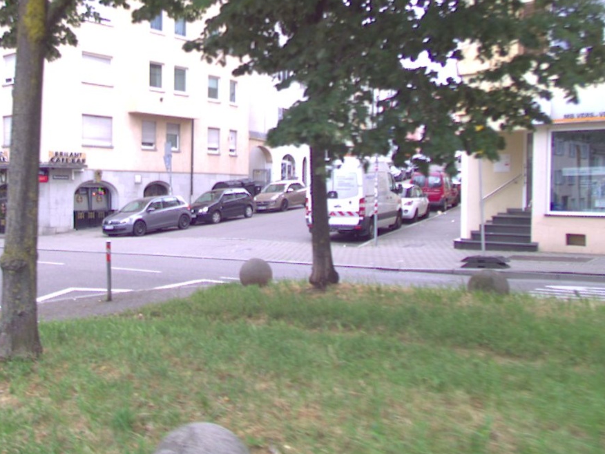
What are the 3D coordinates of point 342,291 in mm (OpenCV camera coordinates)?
(367, 609, 6949)

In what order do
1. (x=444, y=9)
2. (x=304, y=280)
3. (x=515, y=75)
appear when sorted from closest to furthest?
1. (x=444, y=9)
2. (x=515, y=75)
3. (x=304, y=280)

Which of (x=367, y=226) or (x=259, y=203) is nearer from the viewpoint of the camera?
(x=367, y=226)

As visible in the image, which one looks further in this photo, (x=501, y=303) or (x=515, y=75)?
(x=515, y=75)

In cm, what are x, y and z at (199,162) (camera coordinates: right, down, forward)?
(-548, -330, 3616)

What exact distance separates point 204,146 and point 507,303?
102 ft

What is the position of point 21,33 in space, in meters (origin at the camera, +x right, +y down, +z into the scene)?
(-2.21, -1.48, 5.11)

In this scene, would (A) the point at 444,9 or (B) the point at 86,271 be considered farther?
(B) the point at 86,271

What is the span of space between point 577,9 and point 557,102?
3.80ft

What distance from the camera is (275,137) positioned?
146 ft

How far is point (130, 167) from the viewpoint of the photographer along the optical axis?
32028 millimetres

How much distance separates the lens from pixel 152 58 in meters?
32.0

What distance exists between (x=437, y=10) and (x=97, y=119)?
26.9 meters

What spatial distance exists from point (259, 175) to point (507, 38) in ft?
124

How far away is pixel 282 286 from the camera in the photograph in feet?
24.0

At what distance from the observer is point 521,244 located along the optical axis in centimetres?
1785

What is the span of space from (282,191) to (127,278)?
2490 cm

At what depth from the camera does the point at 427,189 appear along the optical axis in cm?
3278

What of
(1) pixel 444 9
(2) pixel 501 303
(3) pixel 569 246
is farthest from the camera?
(3) pixel 569 246

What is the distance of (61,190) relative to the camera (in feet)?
94.0

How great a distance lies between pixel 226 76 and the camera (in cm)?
3769

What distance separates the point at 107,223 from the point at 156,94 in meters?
8.72

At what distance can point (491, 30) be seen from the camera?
283 inches
